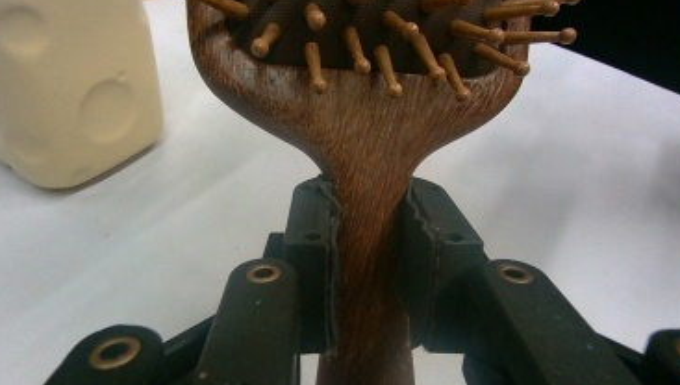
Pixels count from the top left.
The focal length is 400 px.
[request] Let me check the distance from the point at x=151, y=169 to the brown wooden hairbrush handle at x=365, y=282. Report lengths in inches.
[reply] 7.5 in
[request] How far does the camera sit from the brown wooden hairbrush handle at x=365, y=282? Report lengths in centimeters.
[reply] 9.0 cm
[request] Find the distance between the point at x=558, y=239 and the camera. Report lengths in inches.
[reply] 9.9 in
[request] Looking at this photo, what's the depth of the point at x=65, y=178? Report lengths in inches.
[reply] 7.9 in
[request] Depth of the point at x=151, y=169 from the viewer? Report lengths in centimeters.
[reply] 23.5 cm
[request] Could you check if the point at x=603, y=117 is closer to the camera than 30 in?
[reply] yes
